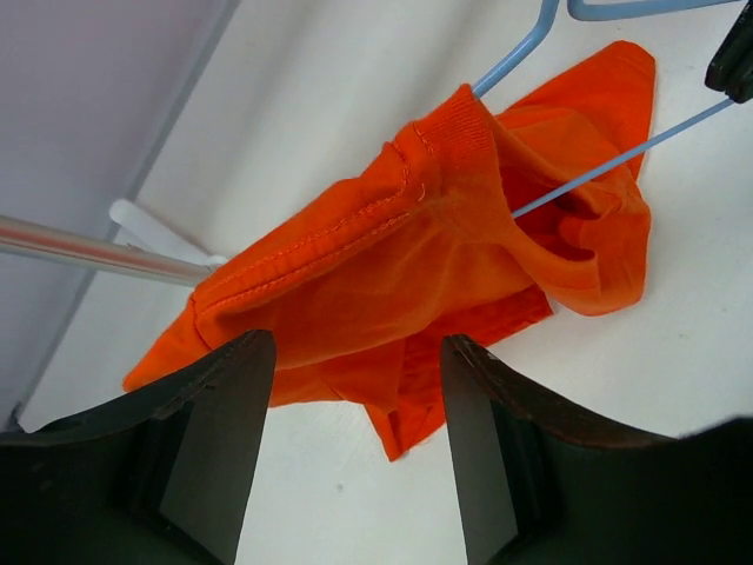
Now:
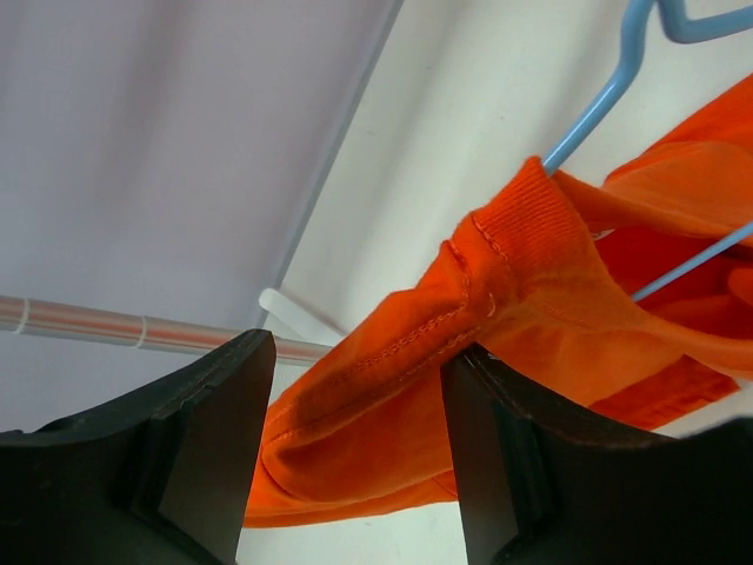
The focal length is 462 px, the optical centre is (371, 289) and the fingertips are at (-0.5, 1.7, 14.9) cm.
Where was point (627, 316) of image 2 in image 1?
[504, 228]
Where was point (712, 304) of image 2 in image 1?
[548, 240]
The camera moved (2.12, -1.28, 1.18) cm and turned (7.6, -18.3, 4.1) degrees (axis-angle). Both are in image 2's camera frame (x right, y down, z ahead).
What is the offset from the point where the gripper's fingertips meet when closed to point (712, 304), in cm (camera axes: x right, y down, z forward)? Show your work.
Match in image 1: (548, 240)
Lens distortion: too large to triangulate
Depth by eye: about 29.4 cm
Right of the camera: about 22.0 cm
Down from the camera: about 0.9 cm
Offset = (right, down, depth) - fingertips = (22.0, 0.9, 29.4) - (-0.5, 1.7, 14.9) = (22.5, -0.8, 14.5) cm
Is that point where the fingertips would close? no
